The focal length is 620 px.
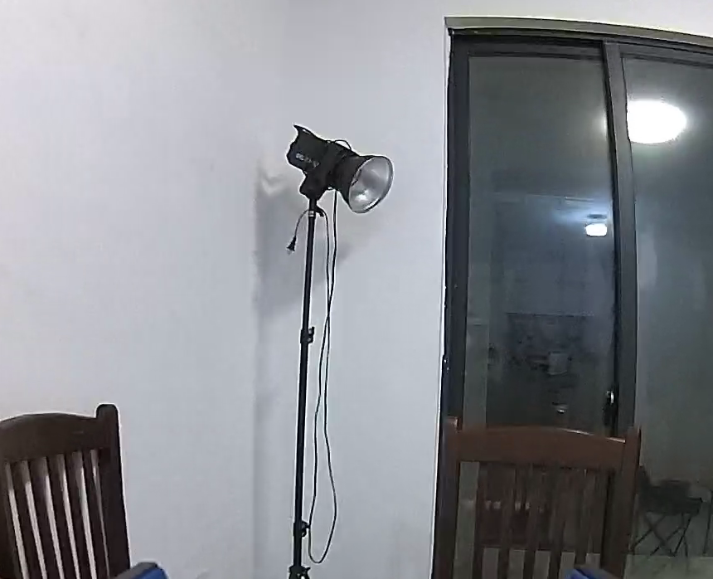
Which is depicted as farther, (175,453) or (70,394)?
(175,453)

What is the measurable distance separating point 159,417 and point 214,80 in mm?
969

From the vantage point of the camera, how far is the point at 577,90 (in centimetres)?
208.4

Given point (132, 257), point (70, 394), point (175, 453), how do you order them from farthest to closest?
point (175, 453) > point (132, 257) > point (70, 394)

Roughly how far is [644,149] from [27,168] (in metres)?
1.893

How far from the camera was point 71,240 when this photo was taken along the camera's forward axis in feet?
3.679

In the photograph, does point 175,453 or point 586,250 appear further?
point 586,250

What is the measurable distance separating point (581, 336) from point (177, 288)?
1276 millimetres

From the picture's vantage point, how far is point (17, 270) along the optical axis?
966 mm

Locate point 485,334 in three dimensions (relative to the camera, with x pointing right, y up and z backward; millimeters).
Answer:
(426, -144, -2016)

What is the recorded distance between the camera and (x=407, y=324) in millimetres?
1941

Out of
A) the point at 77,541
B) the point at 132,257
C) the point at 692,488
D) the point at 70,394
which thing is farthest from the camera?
the point at 692,488

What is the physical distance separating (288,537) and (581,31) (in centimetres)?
205.1

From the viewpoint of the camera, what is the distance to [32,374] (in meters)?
0.995

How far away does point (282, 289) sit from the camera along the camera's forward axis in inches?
79.78

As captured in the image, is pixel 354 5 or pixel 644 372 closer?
pixel 644 372

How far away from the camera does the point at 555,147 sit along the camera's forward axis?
81.58 inches

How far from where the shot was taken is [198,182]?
1.639m

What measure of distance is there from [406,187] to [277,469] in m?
1.020

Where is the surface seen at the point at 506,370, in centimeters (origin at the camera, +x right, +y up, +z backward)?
(49.3, -25.8, -198.4)

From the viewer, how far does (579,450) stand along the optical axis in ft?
3.616

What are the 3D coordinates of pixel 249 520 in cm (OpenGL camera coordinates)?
(-35.7, -74.3, -189.2)

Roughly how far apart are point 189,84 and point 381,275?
0.850 meters
